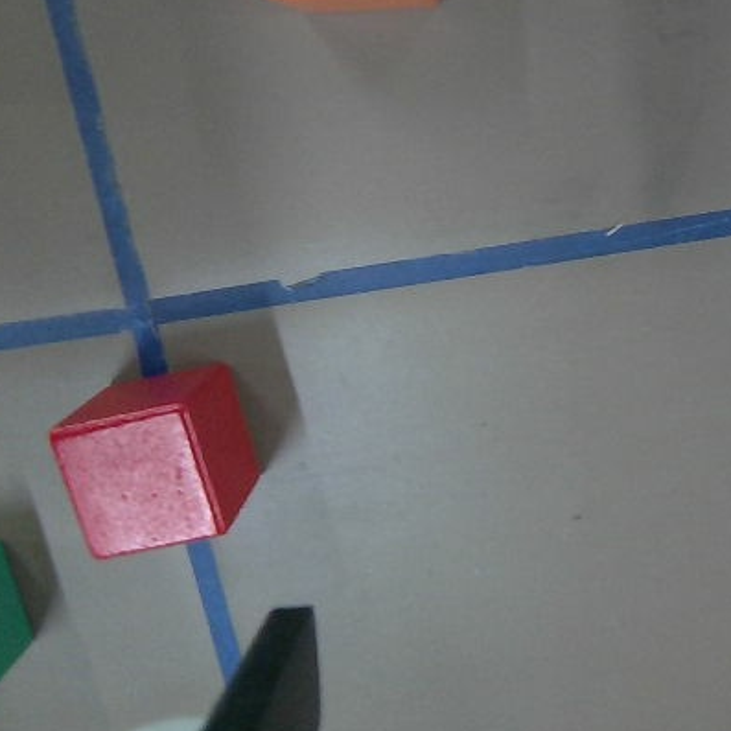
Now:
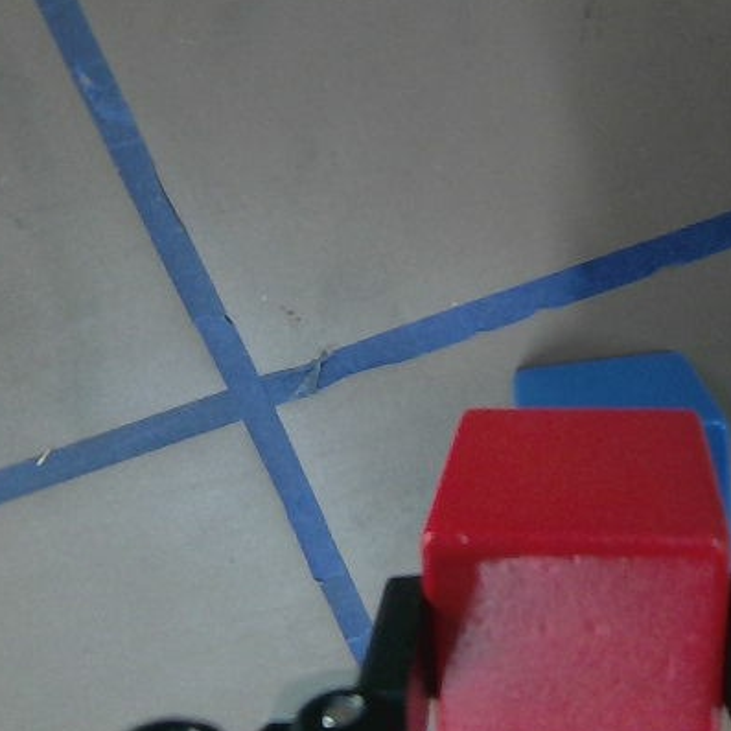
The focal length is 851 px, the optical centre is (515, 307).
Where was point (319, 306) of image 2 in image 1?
out of view
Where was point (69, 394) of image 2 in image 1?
[651, 182]
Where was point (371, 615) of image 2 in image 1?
out of view
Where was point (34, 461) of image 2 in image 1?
[606, 231]
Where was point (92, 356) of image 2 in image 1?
[681, 155]
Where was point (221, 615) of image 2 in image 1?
[701, 387]
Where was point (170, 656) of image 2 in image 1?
[648, 415]
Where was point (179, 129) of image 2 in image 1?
out of view
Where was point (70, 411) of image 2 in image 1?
[648, 196]
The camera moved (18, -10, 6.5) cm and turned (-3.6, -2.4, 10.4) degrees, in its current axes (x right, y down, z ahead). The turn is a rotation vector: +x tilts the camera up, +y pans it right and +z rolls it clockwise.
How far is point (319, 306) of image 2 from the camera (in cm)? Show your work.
Match in image 1: out of view, so can't triangulate
Estimated depth ≈ 23.6 cm
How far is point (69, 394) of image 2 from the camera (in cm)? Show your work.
Match in image 1: (651, 182)
Lens distortion: small
With the camera's turn undone = (651, 182) rotated by (3.6, 2.4, -10.4) degrees = (659, 100)
Shift in x = 659 - 69 = 590 px
Pixels from centre = 659 - 515 = 144 px
Depth = (focal length · move right - pixels from centre · move ahead) / shift = (851 · 18 - 144 · 6.5) / 590 = (15318 - 936) / 590 = 14382 / 590 = 24.4 cm
